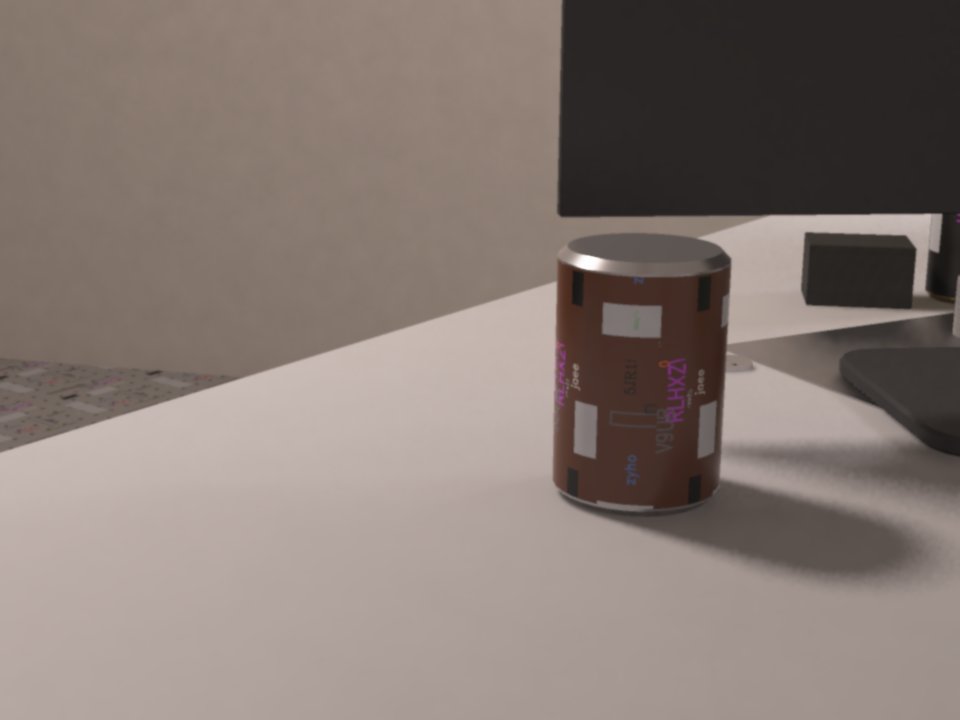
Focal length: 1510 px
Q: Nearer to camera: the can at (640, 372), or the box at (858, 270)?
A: the can
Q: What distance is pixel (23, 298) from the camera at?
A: 399.2 centimeters
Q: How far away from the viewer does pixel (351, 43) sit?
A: 360.7 centimeters
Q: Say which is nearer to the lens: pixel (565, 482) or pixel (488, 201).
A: pixel (565, 482)
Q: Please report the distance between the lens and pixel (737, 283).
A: 108.6 centimeters
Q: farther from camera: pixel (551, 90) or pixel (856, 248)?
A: pixel (551, 90)
